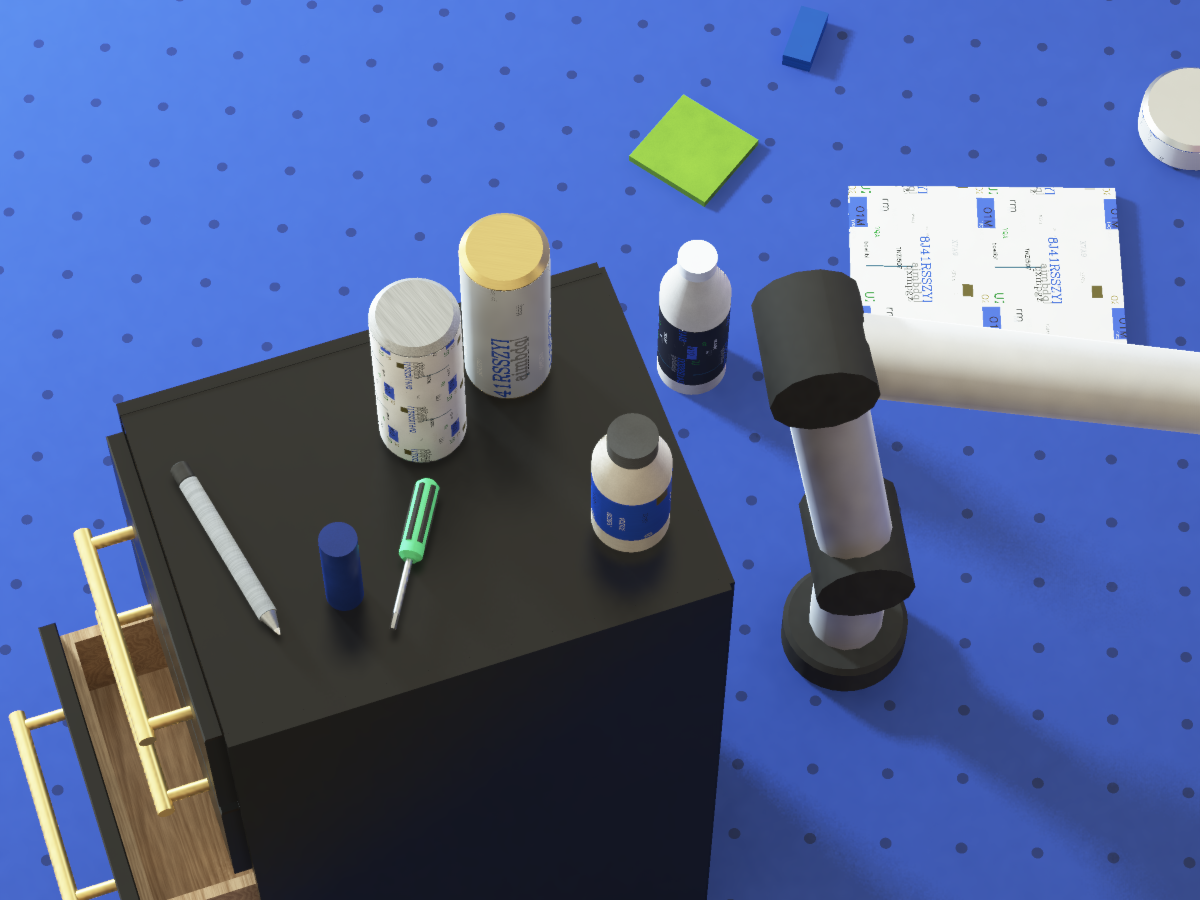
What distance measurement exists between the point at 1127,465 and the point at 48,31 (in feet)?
3.182

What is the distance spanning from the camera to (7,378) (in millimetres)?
2753

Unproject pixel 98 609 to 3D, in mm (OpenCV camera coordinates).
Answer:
(-304, 97, 2105)

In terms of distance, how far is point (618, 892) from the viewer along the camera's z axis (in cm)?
241.5

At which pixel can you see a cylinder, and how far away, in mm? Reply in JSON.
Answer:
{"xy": [341, 566], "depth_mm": 1994}

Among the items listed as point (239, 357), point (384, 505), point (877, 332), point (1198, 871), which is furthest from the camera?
point (239, 357)

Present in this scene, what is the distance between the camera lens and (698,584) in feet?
6.739

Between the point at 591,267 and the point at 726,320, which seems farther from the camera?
the point at 726,320

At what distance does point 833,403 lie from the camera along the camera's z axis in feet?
7.356

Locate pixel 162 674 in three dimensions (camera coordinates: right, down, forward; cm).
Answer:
(-30.0, 15.4, 237.8)

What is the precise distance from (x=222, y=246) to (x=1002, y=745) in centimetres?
75.1

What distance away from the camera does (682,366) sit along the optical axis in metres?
2.714

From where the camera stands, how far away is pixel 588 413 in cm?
211.0

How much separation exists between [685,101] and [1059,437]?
42.8 centimetres

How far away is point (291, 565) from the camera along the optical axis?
2.059 meters

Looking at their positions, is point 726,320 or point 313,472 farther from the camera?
point 726,320

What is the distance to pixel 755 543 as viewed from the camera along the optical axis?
268.6cm

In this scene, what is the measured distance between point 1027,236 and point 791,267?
19.3 cm

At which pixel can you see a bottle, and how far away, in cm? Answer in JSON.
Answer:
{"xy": [693, 321], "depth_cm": 265.1}
